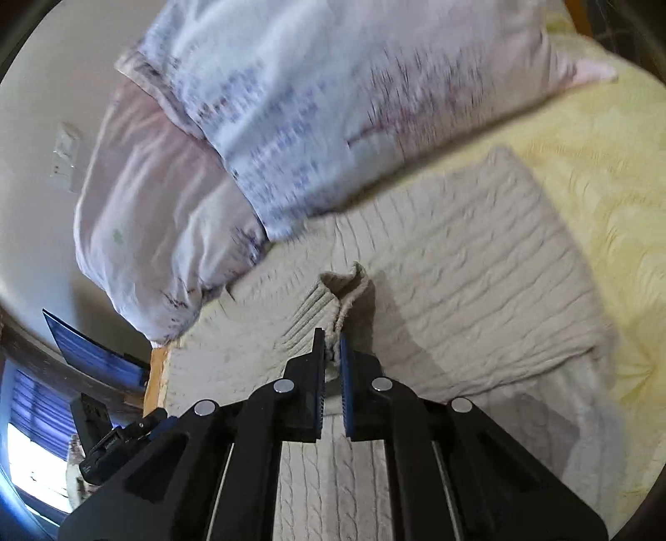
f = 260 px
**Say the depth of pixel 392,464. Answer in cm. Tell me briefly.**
From the viewpoint of this photo, pixel 392,464 is 4.8 centimeters away.

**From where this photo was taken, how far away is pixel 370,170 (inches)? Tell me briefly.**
Pixel 370,170 appears at a camera distance of 8.3 inches.

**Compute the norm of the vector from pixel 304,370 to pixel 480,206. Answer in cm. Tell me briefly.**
The distance from pixel 304,370 to pixel 480,206 is 13.2 centimeters.

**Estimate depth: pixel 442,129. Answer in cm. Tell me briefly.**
Pixel 442,129 has a depth from the camera of 17.4 centimeters.

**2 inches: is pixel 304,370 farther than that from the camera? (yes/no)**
yes

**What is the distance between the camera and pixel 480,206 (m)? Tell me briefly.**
Pixel 480,206 sits 0.133 meters from the camera.

